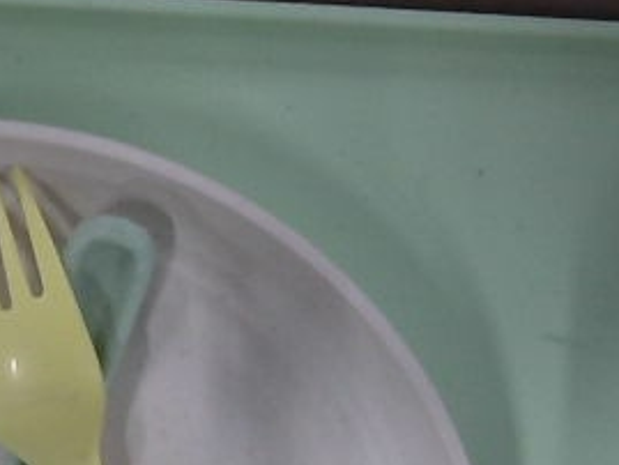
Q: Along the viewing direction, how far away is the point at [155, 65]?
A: 214mm.
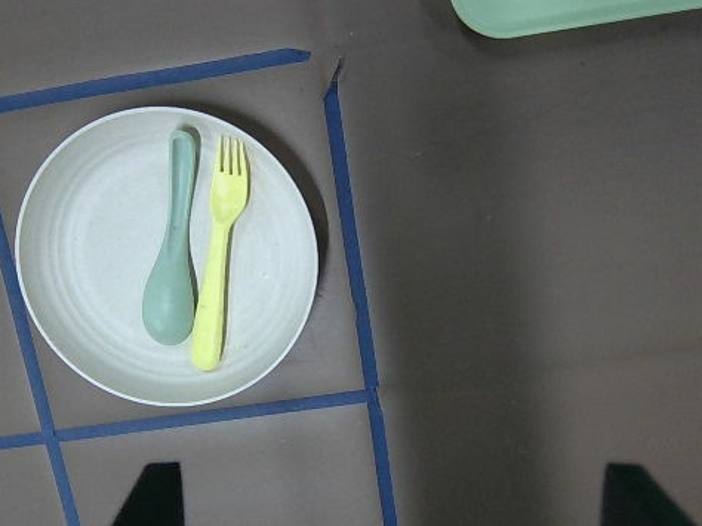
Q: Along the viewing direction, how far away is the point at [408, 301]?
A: 480mm.
